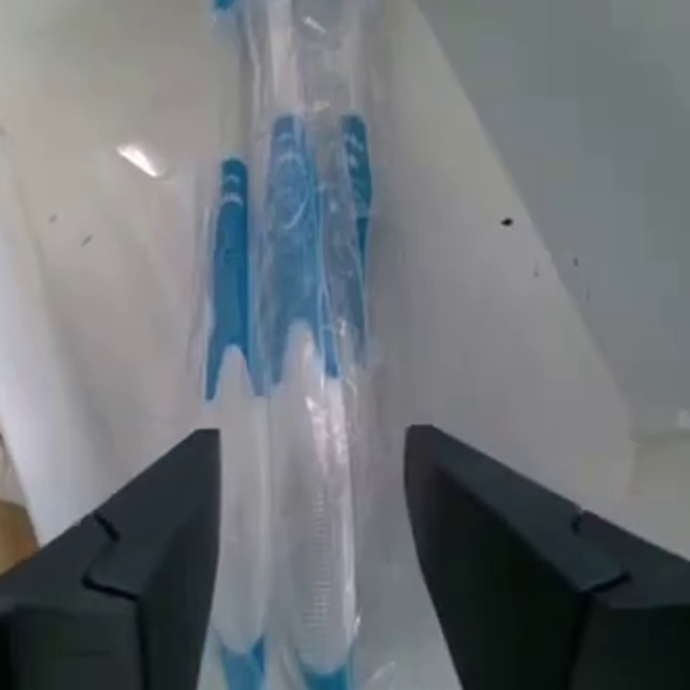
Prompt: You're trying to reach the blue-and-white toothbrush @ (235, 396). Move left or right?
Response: I'd say left.

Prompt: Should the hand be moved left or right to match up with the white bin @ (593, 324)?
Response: Right!

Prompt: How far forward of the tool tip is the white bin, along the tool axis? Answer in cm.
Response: Approximately 6.5 cm.

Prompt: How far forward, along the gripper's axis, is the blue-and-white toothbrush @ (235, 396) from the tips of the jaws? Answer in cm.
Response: Estimated 3.3 cm.

